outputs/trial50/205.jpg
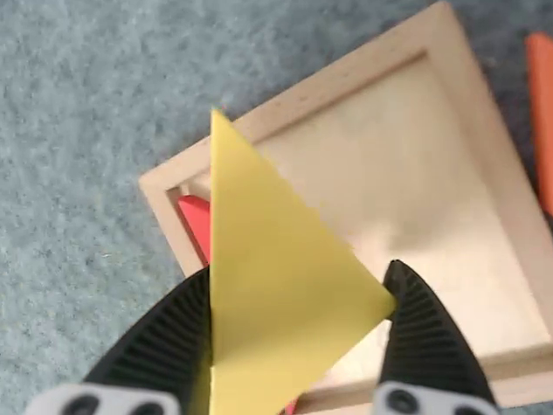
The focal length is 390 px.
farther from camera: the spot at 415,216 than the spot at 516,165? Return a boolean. True
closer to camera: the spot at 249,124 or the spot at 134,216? The spot at 249,124.
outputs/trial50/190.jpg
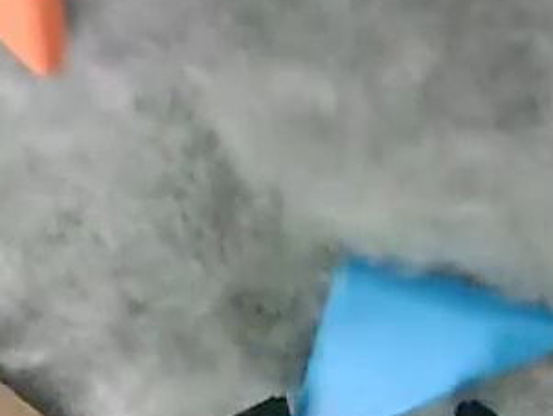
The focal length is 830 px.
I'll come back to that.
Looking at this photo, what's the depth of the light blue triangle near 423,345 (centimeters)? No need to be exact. 11 cm.
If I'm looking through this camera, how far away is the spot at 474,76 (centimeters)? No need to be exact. 11 cm.
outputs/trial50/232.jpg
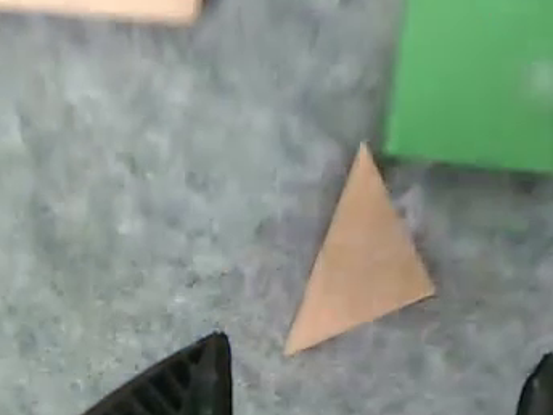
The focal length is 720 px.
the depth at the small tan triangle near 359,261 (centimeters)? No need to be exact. 15 cm.
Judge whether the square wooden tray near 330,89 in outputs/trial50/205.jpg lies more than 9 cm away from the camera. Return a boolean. True
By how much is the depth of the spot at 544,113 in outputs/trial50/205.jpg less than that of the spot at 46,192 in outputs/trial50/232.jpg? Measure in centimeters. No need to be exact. 5 cm.
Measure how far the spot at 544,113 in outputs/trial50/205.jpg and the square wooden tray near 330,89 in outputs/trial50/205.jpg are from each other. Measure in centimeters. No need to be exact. 6 cm.
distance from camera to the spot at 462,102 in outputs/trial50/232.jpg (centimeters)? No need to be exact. 14 cm.
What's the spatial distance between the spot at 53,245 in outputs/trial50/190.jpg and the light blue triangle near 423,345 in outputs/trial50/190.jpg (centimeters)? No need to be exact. 5 cm.
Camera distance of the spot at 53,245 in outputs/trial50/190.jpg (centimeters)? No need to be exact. 12 cm.
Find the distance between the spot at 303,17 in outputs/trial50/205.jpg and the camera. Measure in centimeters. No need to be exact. 13 cm.
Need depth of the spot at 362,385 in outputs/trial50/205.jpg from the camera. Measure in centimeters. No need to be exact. 15 cm.
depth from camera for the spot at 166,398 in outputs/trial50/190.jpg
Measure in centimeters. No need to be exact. 13 cm.
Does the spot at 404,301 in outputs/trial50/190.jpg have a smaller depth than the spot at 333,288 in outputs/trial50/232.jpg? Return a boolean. True
